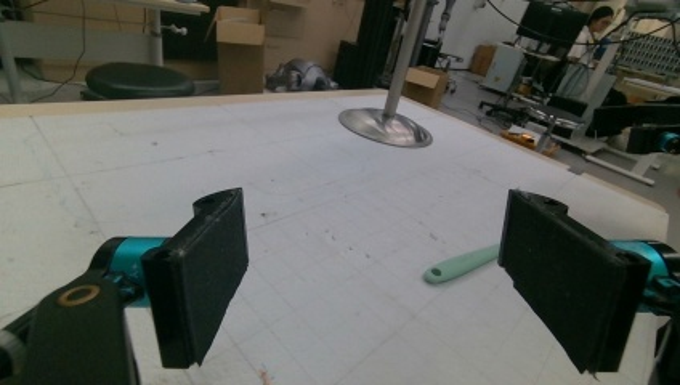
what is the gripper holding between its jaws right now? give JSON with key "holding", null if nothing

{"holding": null}

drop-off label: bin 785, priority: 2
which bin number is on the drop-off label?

bin 785

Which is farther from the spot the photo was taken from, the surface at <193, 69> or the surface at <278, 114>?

The surface at <193, 69>.

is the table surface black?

No, the table surface is white.

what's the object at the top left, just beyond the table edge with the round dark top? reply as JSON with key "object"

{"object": "stool"}

